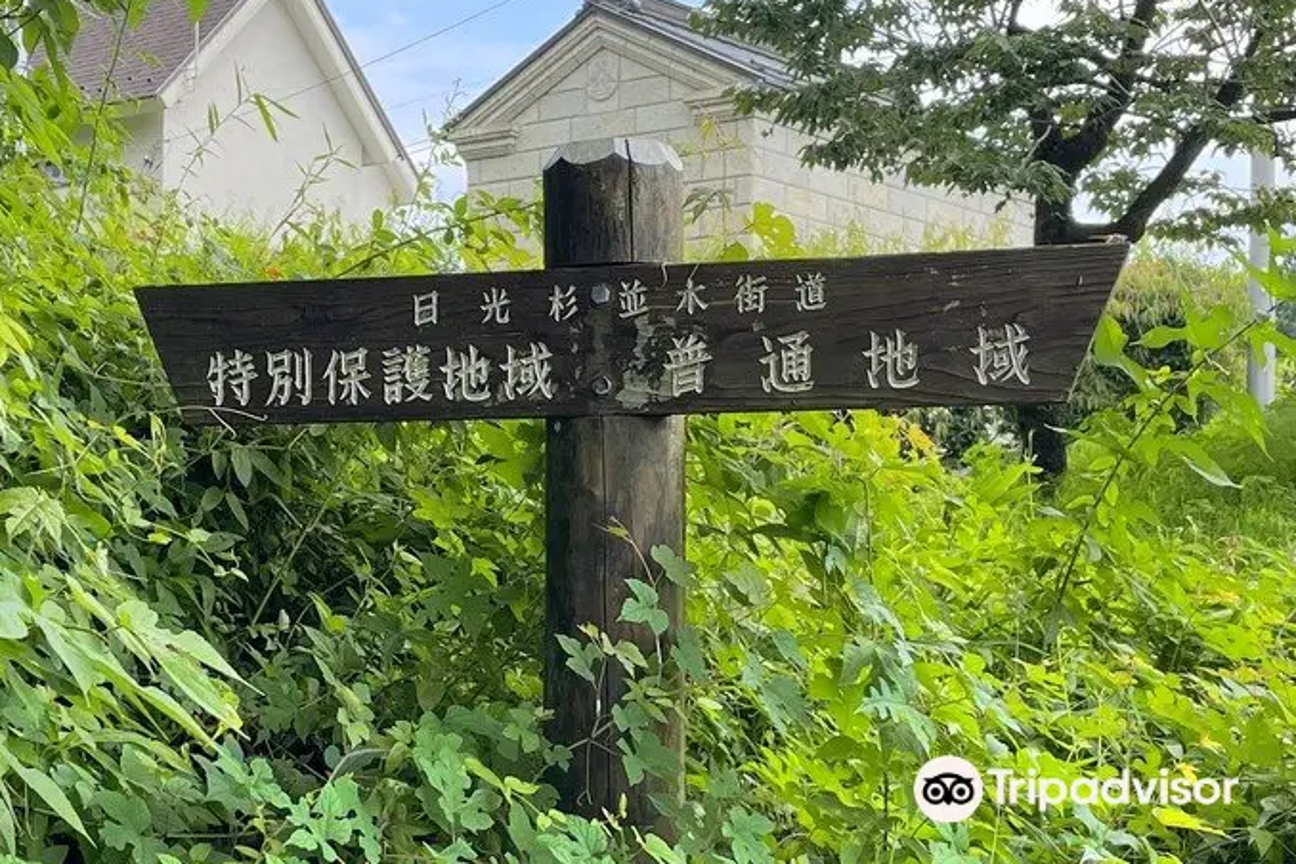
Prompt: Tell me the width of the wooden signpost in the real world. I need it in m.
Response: 1.02m.

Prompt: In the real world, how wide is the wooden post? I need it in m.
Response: 0.15m.

